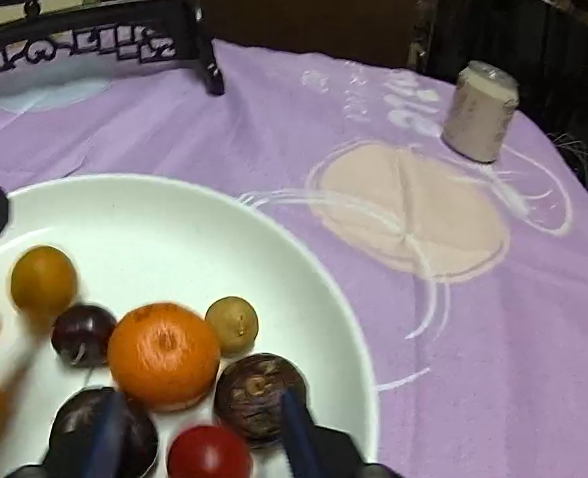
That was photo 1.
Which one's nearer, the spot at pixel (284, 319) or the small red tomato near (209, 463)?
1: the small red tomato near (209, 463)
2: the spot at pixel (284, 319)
1
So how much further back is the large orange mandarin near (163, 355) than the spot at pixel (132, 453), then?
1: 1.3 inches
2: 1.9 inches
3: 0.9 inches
3
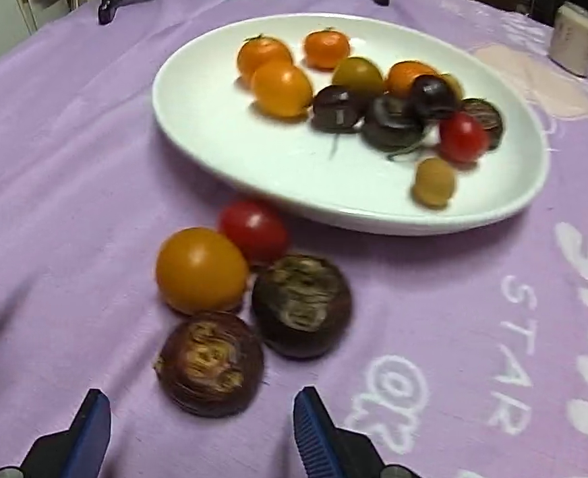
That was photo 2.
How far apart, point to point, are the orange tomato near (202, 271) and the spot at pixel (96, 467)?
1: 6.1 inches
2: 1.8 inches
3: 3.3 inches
3
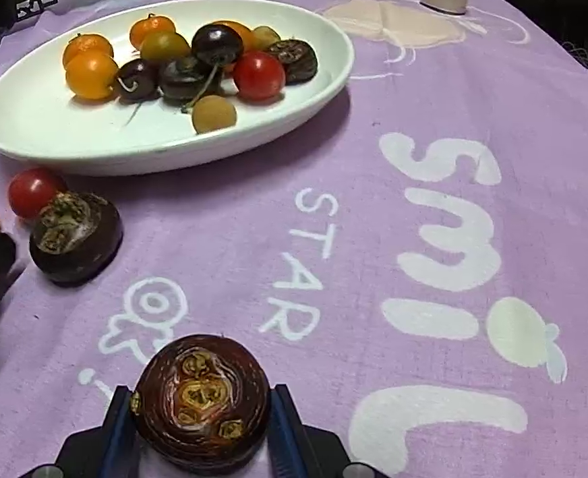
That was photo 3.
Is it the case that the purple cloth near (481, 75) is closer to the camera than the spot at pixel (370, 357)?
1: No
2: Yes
1
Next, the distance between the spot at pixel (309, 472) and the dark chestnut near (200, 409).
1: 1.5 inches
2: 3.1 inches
1
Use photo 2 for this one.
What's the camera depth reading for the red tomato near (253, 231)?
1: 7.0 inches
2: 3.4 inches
1
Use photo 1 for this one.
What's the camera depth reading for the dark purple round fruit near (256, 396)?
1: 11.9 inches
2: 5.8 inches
2
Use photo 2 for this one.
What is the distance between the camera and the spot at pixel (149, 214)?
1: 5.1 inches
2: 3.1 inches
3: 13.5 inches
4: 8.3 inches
4
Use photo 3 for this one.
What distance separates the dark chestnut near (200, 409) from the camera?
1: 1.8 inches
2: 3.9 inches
2
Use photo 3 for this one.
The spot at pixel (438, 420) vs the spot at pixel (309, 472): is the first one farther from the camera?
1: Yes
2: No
1
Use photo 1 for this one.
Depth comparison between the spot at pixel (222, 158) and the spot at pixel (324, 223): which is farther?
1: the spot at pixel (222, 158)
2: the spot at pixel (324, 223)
1
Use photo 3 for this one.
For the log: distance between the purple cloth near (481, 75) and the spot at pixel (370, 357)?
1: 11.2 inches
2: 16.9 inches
1
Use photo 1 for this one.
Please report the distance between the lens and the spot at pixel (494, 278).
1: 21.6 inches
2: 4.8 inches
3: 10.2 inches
3
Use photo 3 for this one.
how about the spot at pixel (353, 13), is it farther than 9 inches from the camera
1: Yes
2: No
1
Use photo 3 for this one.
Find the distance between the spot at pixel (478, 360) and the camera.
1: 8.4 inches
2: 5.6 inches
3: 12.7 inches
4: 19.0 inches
2
